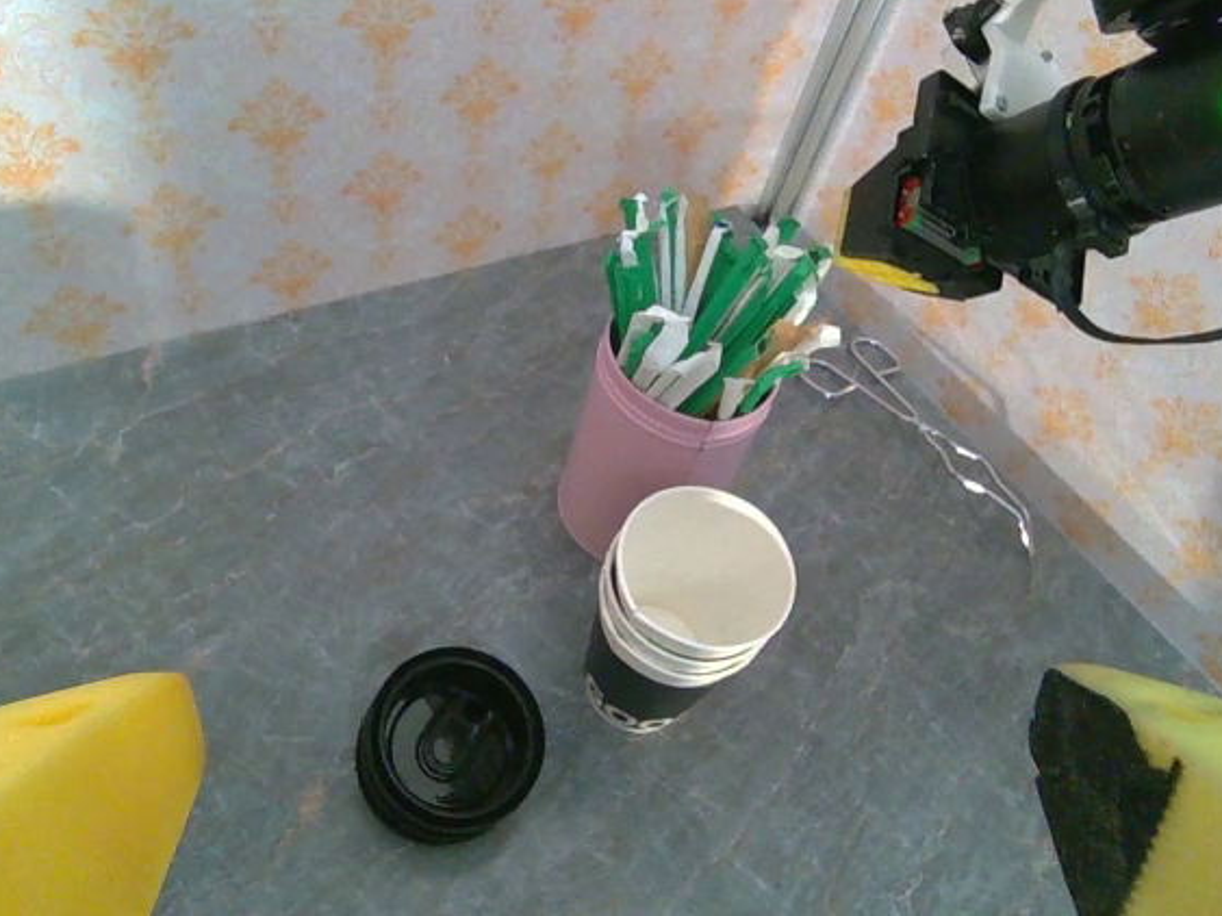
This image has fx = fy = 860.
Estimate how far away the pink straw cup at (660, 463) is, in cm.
51.7
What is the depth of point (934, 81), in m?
0.34
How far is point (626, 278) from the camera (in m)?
0.45
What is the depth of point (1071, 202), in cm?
30.3
